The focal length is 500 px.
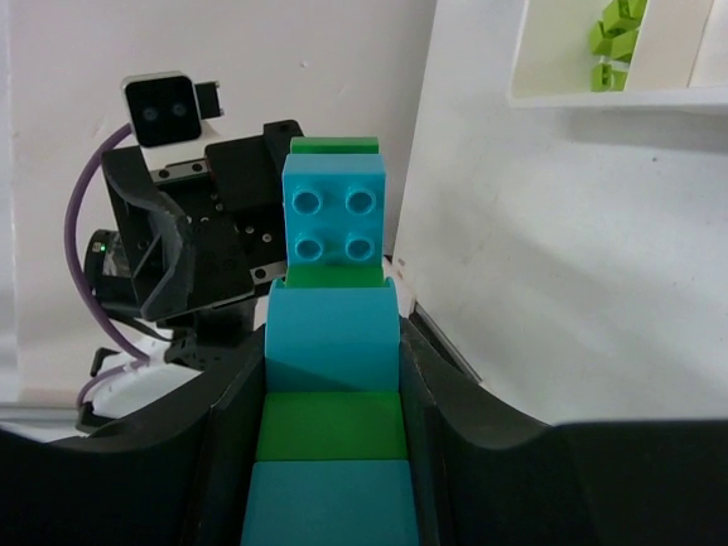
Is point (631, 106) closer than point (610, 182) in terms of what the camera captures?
Yes

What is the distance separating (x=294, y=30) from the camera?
696 millimetres

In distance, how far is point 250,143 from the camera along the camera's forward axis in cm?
31.5

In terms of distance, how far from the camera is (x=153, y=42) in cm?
65.9

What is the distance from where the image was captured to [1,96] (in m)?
0.682

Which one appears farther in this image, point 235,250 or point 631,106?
point 235,250

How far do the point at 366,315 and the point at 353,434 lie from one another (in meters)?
0.029

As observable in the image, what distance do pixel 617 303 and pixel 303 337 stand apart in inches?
9.84

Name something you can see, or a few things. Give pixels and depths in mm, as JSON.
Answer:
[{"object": "tray", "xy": [581, 96], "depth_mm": 256}]

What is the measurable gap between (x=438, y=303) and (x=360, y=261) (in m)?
0.435

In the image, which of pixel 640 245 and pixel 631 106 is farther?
pixel 640 245

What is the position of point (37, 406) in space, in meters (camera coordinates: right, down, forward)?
(-0.516, 0.211, 0.774)

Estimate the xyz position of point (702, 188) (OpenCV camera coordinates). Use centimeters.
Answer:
(17.2, -4.3, 25.3)

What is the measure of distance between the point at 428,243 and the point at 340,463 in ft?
1.752

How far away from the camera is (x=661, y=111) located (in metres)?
0.281

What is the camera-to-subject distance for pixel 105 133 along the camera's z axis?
679 millimetres

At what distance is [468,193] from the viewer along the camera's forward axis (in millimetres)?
522

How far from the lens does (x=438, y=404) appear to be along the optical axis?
84 millimetres
